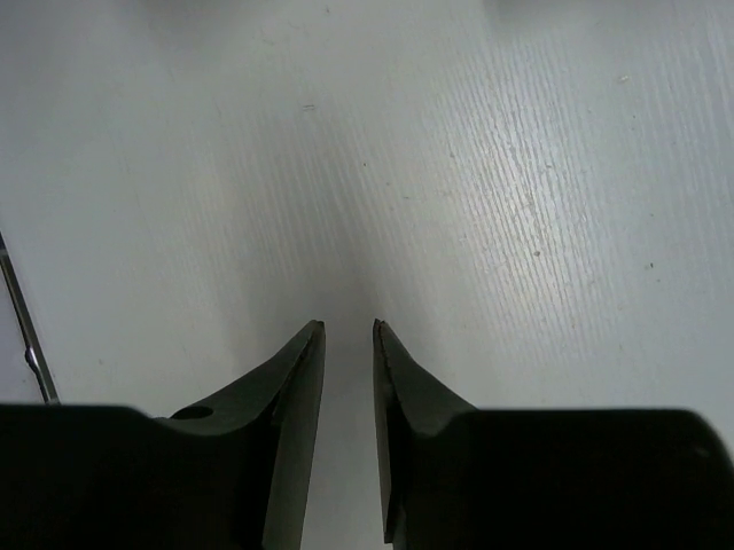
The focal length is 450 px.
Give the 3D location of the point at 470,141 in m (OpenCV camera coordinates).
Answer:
(0.051, -0.070, 0.222)

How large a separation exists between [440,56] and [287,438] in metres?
0.199

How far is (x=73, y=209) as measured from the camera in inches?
10.15

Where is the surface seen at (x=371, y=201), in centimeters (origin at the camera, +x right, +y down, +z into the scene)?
(0.2, -4.2, 23.2)

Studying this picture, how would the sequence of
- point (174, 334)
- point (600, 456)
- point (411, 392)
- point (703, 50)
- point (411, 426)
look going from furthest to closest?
point (174, 334), point (703, 50), point (411, 392), point (411, 426), point (600, 456)

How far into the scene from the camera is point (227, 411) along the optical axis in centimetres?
7.5

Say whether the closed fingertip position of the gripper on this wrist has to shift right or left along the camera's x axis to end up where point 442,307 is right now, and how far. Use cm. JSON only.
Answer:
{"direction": "right", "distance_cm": 4.5}

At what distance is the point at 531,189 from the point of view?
0.721ft

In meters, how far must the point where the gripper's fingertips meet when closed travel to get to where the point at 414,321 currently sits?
0.091

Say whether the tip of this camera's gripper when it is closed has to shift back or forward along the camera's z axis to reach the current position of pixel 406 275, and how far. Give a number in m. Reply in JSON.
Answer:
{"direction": "forward", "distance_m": 0.084}

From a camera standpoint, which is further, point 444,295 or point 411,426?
point 444,295

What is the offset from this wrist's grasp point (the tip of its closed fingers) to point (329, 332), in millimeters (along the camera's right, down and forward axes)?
(-14, 11, 93)

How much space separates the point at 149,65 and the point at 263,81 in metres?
0.066

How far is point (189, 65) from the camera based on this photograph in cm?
23.9

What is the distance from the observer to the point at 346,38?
0.740 ft

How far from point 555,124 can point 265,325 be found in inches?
7.12

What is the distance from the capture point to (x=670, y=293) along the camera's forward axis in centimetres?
21.5

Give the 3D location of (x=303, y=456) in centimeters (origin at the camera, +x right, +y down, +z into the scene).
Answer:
(-1.7, 4.6, 11.7)

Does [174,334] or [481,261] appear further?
[174,334]

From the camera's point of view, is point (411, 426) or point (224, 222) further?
point (224, 222)

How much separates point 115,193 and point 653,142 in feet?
0.924

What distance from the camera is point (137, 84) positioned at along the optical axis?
244 mm

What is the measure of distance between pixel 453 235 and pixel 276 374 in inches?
5.93

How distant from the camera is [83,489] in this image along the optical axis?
0.033 m

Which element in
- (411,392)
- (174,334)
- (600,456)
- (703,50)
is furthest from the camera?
(174,334)

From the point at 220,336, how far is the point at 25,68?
189 mm

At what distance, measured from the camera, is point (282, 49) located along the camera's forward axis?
0.231 m
